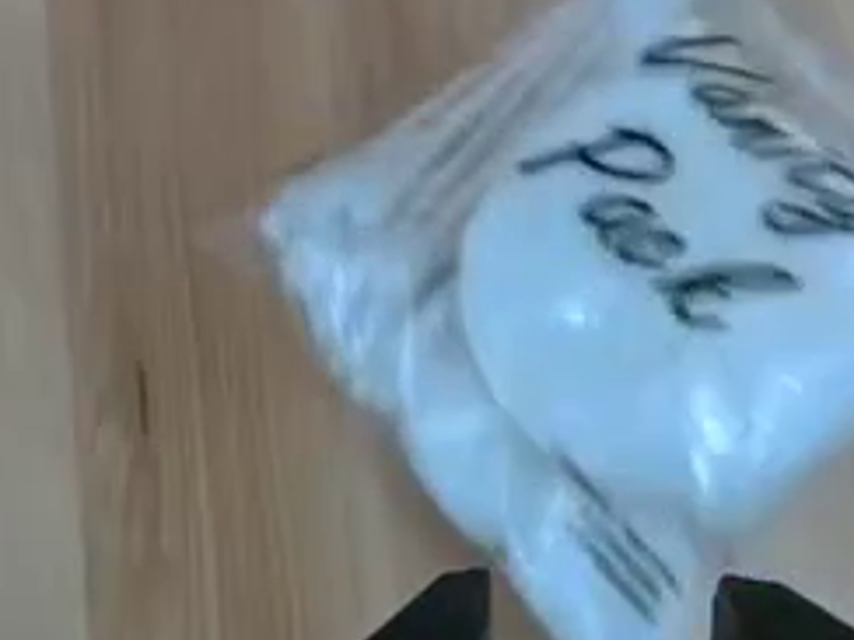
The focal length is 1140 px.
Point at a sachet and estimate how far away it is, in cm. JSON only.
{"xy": [635, 309], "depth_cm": 15.1}
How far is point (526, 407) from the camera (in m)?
0.152
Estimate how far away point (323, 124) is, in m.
0.183
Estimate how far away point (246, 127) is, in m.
0.181
